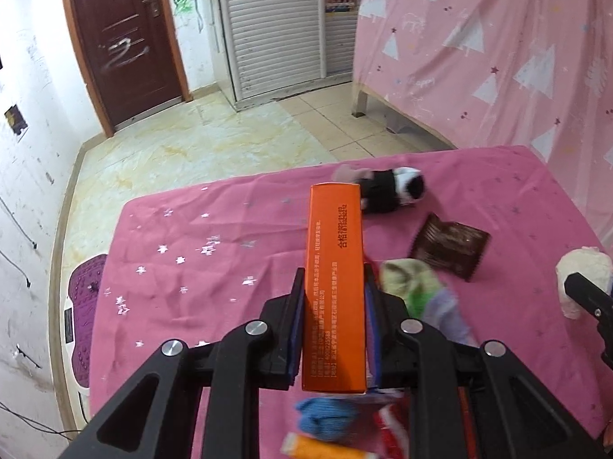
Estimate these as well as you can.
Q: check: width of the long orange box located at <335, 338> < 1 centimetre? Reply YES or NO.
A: NO
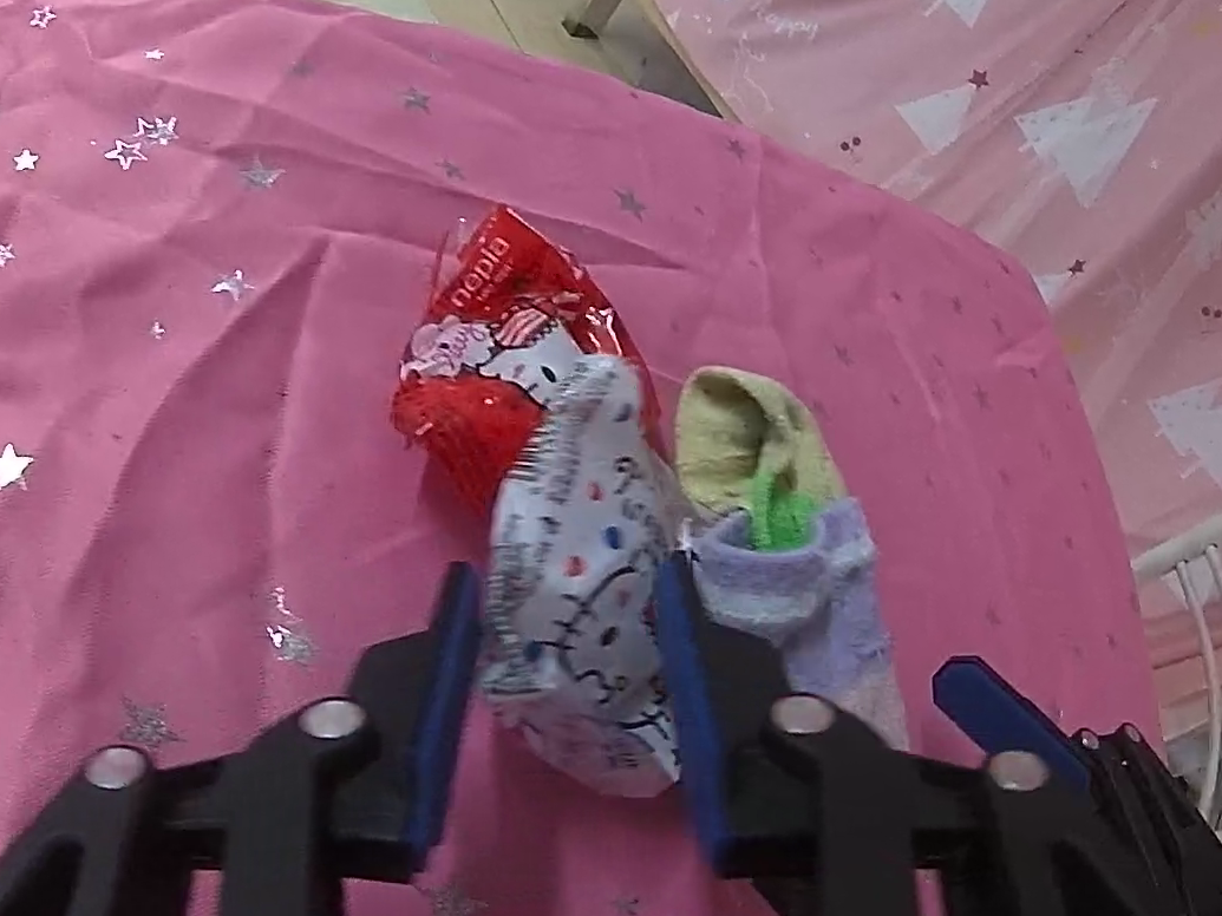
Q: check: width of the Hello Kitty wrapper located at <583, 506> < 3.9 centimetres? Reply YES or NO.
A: YES
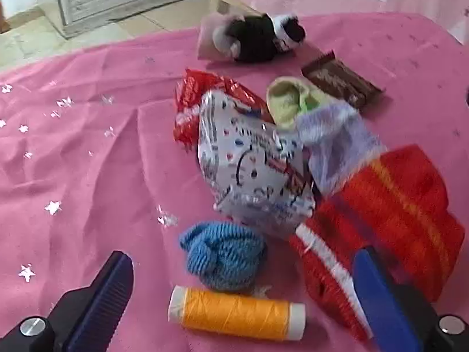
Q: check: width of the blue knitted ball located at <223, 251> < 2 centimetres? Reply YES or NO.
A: NO
